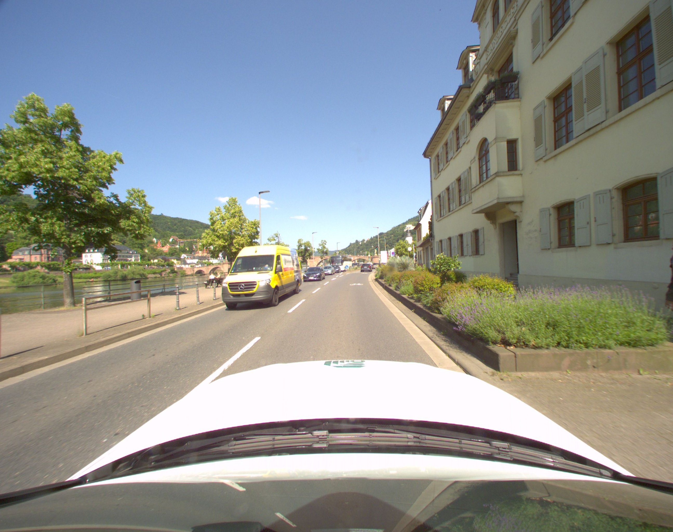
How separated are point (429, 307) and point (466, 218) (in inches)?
461

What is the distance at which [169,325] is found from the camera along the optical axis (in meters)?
7.60

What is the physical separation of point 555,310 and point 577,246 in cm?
608

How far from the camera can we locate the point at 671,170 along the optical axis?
5266 millimetres

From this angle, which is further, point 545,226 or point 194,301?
point 194,301

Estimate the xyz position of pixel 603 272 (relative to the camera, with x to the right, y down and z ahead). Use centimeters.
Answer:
(730, 21, 700)

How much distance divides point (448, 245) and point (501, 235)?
7.26 meters

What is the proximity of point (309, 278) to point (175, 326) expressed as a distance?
1812 centimetres

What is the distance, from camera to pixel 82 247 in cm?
1042

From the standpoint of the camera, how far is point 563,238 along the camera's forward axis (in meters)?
8.78

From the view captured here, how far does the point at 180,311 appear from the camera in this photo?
9.17 m

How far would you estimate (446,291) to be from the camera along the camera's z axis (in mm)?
5429

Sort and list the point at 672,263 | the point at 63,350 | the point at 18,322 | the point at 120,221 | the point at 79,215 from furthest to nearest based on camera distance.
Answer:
1. the point at 120,221
2. the point at 79,215
3. the point at 18,322
4. the point at 63,350
5. the point at 672,263

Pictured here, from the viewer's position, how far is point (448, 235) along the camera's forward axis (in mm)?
19226

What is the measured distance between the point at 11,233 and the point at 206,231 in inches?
502

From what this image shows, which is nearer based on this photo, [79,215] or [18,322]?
[18,322]

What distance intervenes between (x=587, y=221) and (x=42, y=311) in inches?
794

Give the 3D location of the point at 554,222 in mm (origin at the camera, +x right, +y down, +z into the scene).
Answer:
(7456, -1445, 8791)

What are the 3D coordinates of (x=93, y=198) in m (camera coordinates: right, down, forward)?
(-10.11, -2.66, 10.29)

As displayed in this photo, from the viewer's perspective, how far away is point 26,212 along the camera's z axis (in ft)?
32.9

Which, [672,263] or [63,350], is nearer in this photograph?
[672,263]

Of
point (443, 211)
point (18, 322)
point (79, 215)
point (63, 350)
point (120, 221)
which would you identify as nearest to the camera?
point (63, 350)

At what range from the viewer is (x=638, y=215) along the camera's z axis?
624 centimetres
